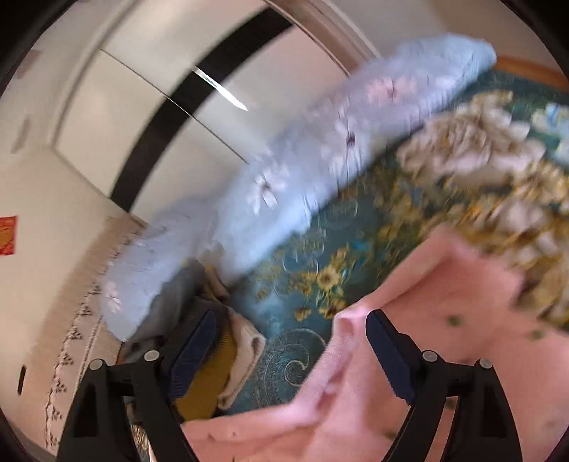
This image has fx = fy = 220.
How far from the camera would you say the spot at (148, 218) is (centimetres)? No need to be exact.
roughly 166 centimetres
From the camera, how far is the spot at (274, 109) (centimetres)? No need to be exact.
roughly 132 centimetres
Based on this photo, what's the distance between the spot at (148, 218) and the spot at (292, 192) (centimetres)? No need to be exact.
roughly 174 centimetres
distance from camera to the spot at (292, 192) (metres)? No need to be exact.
roughly 0.48 metres
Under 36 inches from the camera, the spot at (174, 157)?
no
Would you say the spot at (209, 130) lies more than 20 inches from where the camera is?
yes
